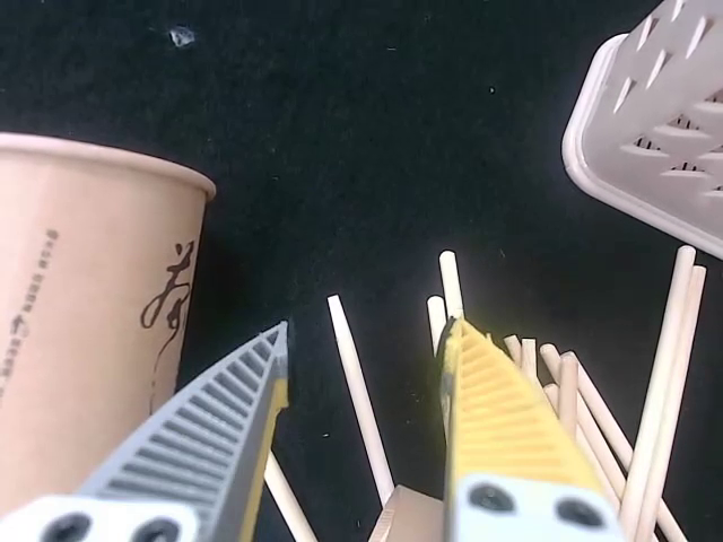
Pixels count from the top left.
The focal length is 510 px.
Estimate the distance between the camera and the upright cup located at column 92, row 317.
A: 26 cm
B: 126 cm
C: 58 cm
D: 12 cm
D
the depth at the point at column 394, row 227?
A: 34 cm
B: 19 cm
B
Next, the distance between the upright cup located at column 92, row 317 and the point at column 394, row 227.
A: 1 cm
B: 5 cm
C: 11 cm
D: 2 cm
C
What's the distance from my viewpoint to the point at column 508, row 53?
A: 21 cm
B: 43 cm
A
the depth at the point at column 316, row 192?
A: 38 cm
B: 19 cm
B
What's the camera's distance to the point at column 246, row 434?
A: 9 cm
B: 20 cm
A
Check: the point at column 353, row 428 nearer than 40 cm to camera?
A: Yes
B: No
A
